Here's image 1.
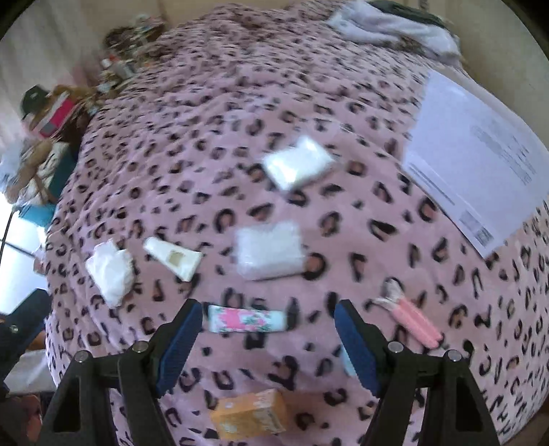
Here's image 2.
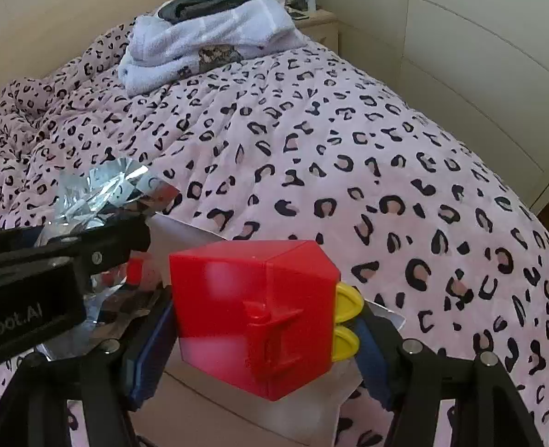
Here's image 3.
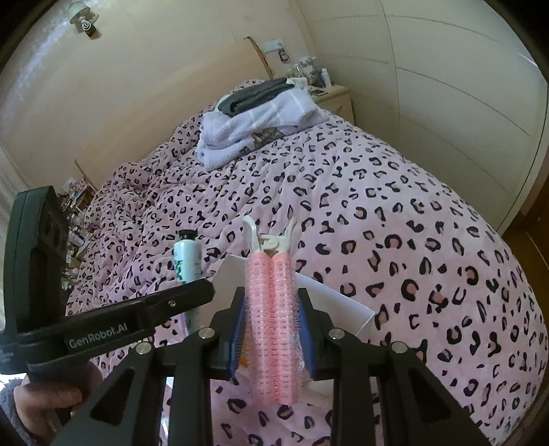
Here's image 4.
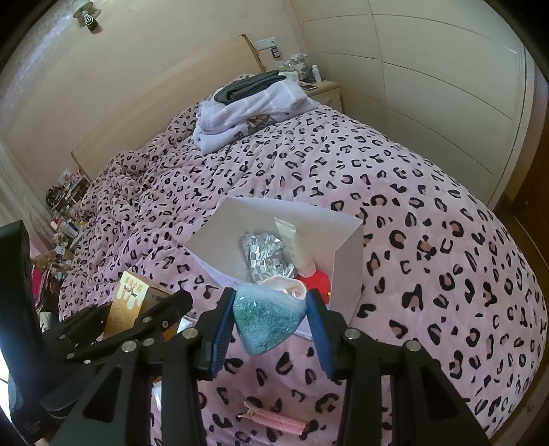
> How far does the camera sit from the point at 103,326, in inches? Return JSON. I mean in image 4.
{"answer_in": 4.9}
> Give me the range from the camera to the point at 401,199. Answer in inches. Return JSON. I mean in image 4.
{"answer_in": 14.9}
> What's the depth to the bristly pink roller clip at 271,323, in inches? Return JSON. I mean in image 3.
{"answer_in": 4.0}
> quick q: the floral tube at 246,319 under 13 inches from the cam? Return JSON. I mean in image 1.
{"answer": true}
